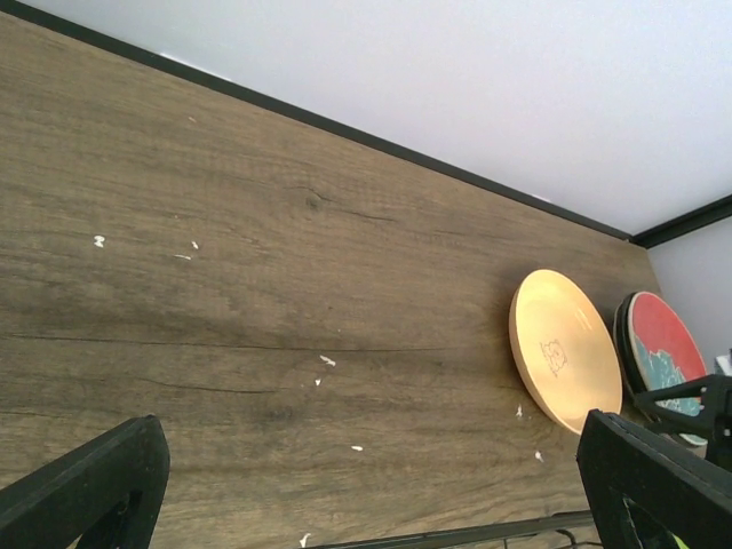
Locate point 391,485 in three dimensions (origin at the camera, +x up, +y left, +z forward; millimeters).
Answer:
(-162, -16, 349)

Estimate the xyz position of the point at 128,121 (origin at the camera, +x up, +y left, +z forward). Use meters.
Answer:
(0.118, 0.182, 0.334)

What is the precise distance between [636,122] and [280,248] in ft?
1.65

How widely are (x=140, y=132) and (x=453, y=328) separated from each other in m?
0.33

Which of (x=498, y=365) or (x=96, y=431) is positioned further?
(x=498, y=365)

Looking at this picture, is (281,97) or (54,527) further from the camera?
(281,97)

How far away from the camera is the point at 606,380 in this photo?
55.6cm

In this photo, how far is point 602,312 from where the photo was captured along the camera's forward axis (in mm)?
659

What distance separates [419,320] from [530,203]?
1.187ft

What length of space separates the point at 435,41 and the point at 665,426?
0.46 metres

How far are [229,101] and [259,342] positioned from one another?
220mm

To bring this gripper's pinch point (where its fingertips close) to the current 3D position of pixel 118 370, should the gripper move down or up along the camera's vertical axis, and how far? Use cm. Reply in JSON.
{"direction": "down", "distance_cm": 2.1}

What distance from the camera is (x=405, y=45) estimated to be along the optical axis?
0.42m

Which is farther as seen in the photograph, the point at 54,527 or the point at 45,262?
the point at 45,262

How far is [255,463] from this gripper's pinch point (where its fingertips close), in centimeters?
23.3

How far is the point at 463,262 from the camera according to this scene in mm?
507

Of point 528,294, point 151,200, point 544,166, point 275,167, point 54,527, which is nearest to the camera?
point 54,527

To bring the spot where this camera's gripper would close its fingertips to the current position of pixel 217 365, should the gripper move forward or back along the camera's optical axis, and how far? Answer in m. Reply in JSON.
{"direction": "forward", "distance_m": 0.210}

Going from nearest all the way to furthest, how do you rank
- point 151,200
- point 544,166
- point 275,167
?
point 151,200 < point 275,167 < point 544,166

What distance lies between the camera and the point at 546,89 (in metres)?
0.50

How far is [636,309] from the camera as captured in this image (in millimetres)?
630

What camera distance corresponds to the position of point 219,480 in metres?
0.28

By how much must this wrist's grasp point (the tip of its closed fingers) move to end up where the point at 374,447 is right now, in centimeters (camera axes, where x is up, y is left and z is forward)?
(-9.9, -0.2, 25.7)

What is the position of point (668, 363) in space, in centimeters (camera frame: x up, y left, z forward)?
(-12.4, -43.8, 65.1)

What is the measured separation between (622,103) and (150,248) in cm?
54.9

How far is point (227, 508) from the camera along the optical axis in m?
0.28

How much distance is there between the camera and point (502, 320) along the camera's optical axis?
509mm
